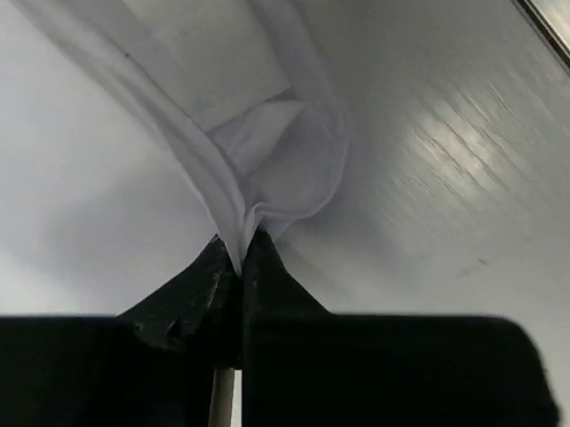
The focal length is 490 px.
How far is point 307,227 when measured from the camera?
5.80 inches

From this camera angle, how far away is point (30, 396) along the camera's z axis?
31mm

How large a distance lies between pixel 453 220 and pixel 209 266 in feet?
0.23

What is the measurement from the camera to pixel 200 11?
0.12 metres

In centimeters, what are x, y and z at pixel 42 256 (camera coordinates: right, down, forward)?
(-8.7, 1.5, 17.2)

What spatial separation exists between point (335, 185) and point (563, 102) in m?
0.06

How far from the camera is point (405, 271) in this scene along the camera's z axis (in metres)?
0.15

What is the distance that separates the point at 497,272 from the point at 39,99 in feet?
0.47

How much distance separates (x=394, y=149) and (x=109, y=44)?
82 millimetres

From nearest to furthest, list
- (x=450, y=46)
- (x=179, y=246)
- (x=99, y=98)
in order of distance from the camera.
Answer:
(x=450, y=46), (x=99, y=98), (x=179, y=246)

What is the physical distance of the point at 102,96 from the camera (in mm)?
137

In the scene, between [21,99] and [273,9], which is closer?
[273,9]

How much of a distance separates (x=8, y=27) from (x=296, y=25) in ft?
0.27

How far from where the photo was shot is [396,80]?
0.399 ft

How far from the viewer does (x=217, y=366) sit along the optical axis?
90 mm

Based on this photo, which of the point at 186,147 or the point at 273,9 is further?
the point at 186,147

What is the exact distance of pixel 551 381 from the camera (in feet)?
0.53

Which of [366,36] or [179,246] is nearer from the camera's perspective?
[366,36]

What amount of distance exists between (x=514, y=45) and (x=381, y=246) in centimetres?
6.4

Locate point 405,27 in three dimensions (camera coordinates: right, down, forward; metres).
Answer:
(0.029, -0.044, 0.115)

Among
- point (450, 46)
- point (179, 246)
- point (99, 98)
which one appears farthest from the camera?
point (179, 246)

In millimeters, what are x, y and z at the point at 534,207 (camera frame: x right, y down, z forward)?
(67, -2, 132)

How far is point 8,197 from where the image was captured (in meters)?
0.16
